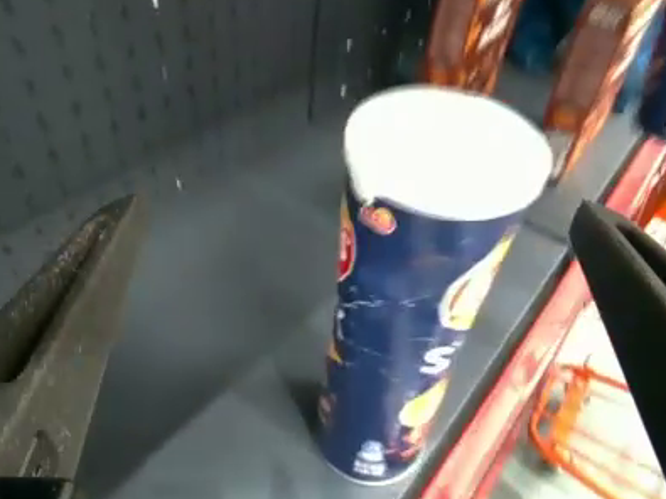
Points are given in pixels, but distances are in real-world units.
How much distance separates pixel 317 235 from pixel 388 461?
0.659 ft

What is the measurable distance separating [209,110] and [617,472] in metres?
1.32

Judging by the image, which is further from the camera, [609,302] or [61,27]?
[61,27]

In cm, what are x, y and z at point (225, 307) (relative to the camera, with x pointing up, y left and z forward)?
(-4.0, 7.4, 37.5)

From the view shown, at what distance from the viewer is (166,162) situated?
1.451ft

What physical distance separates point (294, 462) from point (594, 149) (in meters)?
0.47

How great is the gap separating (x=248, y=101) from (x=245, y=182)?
0.252 feet

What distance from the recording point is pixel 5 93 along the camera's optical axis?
0.31 metres

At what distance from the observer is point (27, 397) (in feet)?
0.25

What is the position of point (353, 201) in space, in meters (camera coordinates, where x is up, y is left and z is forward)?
(0.016, -0.006, 0.181)

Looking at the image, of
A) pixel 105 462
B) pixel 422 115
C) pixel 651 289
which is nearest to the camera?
pixel 651 289

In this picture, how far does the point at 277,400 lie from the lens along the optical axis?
0.33 metres

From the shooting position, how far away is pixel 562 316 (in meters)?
0.43

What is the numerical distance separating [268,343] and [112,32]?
0.23 m

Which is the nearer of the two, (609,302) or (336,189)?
(609,302)

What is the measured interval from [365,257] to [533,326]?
257 mm

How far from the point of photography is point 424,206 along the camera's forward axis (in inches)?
6.48

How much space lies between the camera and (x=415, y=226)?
0.553 feet

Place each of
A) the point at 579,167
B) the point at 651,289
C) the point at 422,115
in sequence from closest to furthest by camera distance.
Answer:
the point at 651,289 → the point at 422,115 → the point at 579,167

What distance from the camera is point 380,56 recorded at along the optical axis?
63.4 cm

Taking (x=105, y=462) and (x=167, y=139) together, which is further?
(x=167, y=139)

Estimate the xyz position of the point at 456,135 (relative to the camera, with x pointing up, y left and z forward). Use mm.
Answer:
(39, -42, 190)

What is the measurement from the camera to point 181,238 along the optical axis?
41.9 cm
